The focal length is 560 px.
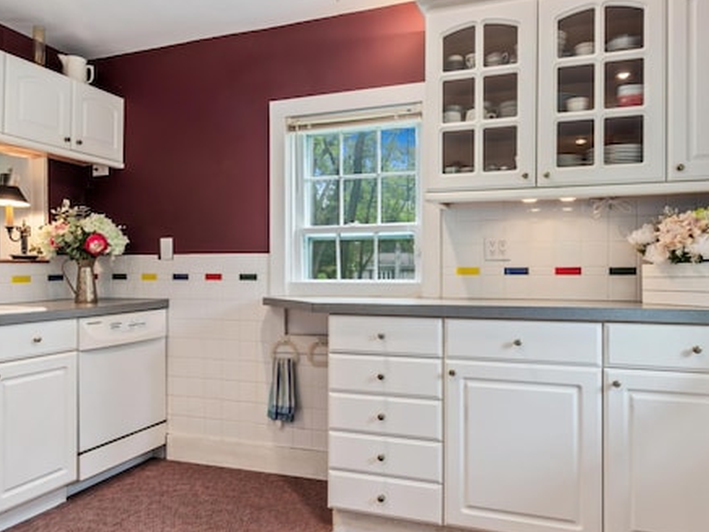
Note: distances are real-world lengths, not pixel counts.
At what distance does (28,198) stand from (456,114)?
242cm

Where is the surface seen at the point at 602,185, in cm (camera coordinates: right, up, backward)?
(99, 32, -223)

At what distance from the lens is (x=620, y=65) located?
2228 millimetres

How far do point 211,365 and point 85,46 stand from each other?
204 centimetres

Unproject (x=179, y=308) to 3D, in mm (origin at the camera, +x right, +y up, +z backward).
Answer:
(-1030, -253, -3297)

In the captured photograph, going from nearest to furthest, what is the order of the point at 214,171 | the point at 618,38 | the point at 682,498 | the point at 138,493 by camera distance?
the point at 682,498, the point at 618,38, the point at 138,493, the point at 214,171

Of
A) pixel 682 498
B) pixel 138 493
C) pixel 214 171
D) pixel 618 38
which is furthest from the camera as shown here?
pixel 214 171

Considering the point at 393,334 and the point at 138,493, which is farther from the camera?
the point at 138,493

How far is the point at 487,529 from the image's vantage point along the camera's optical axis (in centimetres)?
206

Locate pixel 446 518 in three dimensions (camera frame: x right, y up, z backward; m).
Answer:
(0.35, -0.96, -2.11)

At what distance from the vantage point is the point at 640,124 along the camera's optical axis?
2.19m

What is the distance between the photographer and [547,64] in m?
2.30

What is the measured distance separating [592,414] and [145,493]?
212 cm

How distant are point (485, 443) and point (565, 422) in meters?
0.30

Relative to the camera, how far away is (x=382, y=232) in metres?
2.99

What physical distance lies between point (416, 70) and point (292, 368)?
5.47 feet

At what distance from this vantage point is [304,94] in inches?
121

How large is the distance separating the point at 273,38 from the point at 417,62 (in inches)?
34.2

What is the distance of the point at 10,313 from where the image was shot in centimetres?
231

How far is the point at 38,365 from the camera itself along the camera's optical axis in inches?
96.7

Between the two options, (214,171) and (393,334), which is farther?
(214,171)

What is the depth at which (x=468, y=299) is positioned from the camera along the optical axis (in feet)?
8.75
